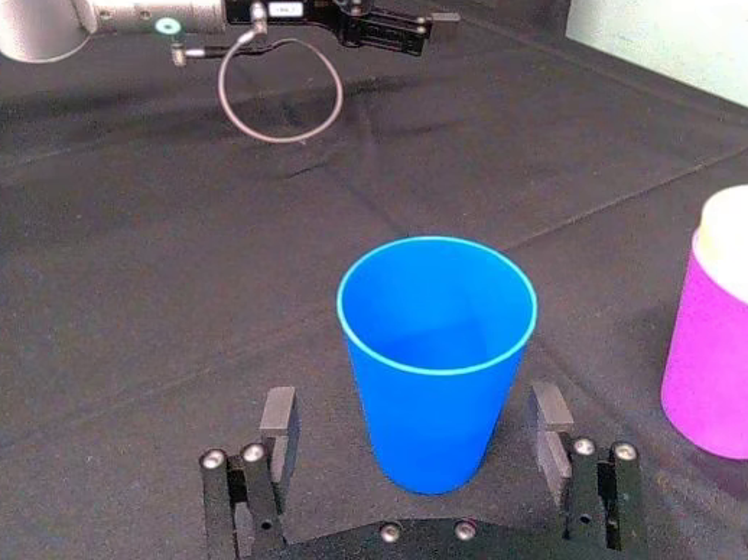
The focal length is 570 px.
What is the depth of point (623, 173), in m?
0.399
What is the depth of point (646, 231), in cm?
34.3
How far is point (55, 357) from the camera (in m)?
0.272
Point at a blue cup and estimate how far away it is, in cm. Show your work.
Location: (436, 311)
Edge pixels: (376, 458), (463, 239)
Apparent span = √((463 − 376)² + (458 − 239)²) = 236 px
Physical span ≈ 8.8 cm
Distance from the camera = focal length × physical span ÷ apparent span = 570 × 8.8 ÷ 236 = 21.3 cm
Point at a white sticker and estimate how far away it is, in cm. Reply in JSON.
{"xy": [289, 10], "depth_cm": 36.1}
